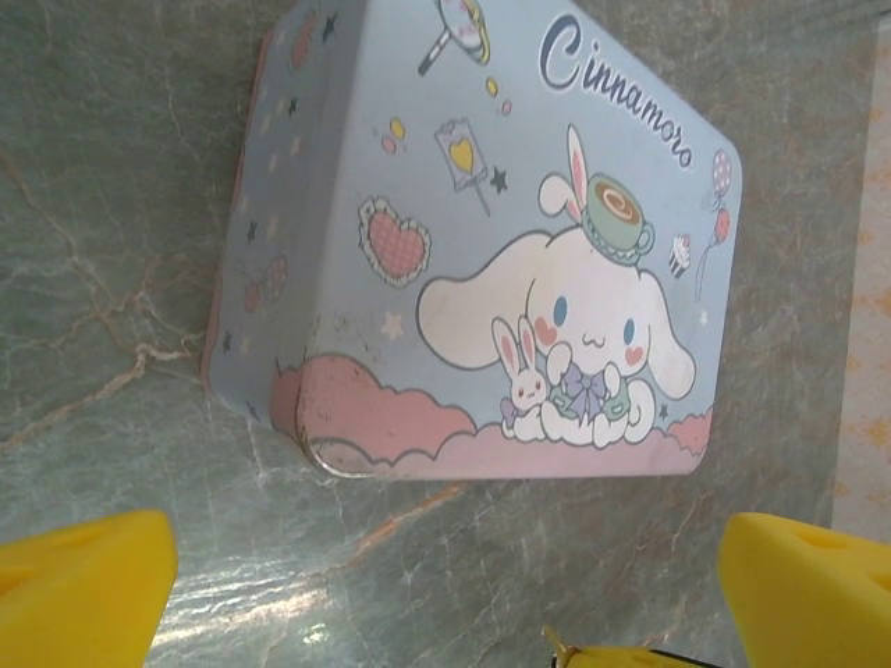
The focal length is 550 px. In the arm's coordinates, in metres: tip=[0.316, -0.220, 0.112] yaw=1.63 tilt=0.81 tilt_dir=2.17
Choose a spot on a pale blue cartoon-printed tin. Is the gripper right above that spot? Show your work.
Pale blue cartoon-printed tin: pixel (475, 272)
Going straight down, the gripper lands at: (230, 432)
Gap right in the image ≈ 0.032 m
Gap up in the image ≈ 0.047 m
Image right, in the arm's axes = (cos(yaw), sin(yaw)) = (cos(1.63), sin(1.63)) = (-0.059, 0.998)
Image up, in the arm's axes = (-sin(yaw), cos(yaw)) = (-0.998, -0.059)
Move = gap right × image right + gap up × image up = 0.032 × (-0.059, 0.998) + 0.047 × (-0.998, -0.059) = (-0.049, 0.029) m
Target = tip + move = (0.316, -0.220) + (-0.049, 0.029) = (0.267, -0.191) m
Length of the move = √((-0.049)² + 0.029²) = 0.057 m
Lined up (within 0.02 m)? 0.057 ≥ 0.02, so no
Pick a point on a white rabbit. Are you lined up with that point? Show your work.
White rabbit: pixel (521, 411)
Going straight down, the gripper lands at: (230, 432)
Gap right in the image ≈ 0.049 m
Gap up in the image ≈ 0.011 m
Image right, in the arm's axes = (cos(yaw), sin(yaw)) = (cos(1.63), sin(1.63)) = (-0.059, 0.998)
Image up, in the arm's axes = (-sin(yaw), cos(yaw)) = (-0.998, -0.059)
Move = gap right × image right + gap up × image up = 0.049 × (-0.059, 0.998) + 0.011 × (-0.998, -0.059) = (-0.014, 0.048) m
Target = tip + move = (0.316, -0.220) + (-0.014, 0.048) = (0.302, -0.172) m
Length of the move = √((-0.014)² + 0.048²) = 0.050 m
Lined up (within 0.02 m)? 0.050 ≥ 0.02, so no
